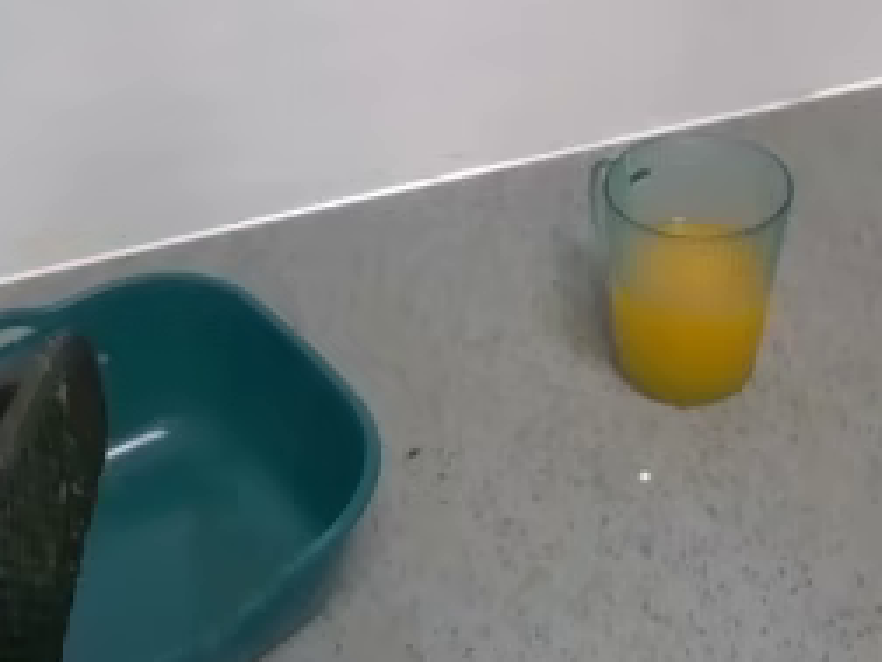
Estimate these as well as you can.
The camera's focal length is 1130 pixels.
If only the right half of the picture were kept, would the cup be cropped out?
no
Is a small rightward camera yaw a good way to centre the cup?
yes
